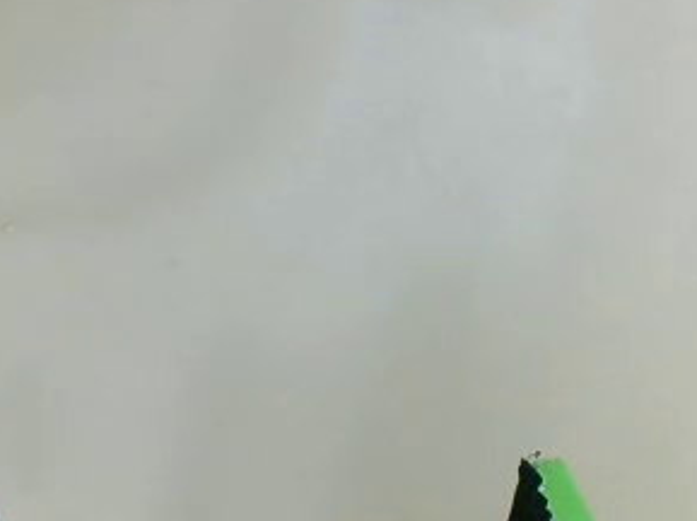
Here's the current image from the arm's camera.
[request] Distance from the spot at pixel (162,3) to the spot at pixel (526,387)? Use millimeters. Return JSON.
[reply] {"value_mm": 223}
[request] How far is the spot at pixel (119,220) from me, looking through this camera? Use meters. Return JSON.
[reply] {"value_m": 0.367}
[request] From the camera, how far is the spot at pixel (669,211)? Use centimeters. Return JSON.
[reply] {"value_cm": 34.9}
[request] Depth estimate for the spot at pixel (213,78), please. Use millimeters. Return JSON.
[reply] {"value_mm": 360}
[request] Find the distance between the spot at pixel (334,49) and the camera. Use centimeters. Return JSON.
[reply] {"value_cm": 35.6}
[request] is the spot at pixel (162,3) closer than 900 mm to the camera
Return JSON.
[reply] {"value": true}
